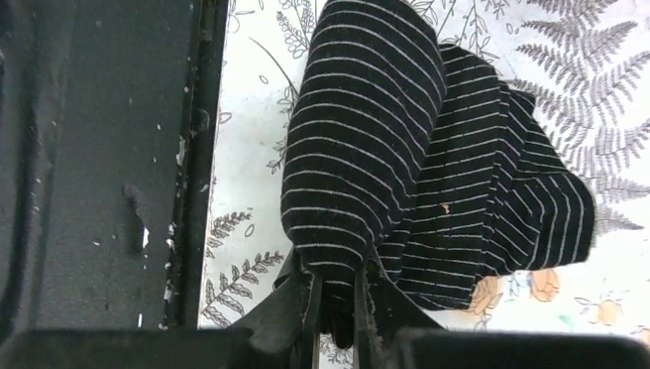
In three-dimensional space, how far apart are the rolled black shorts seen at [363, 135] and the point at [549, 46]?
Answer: 140 mm
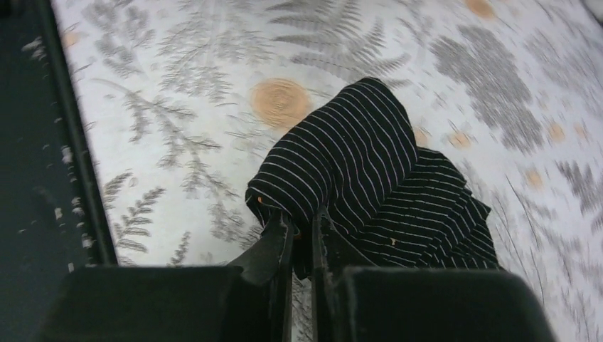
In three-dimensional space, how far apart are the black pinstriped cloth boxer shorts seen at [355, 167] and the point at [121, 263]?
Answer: 124 mm
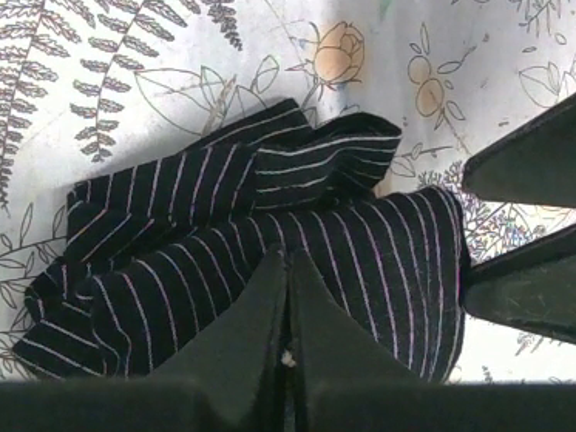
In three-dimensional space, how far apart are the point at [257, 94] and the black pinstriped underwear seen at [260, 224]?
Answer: 37 mm
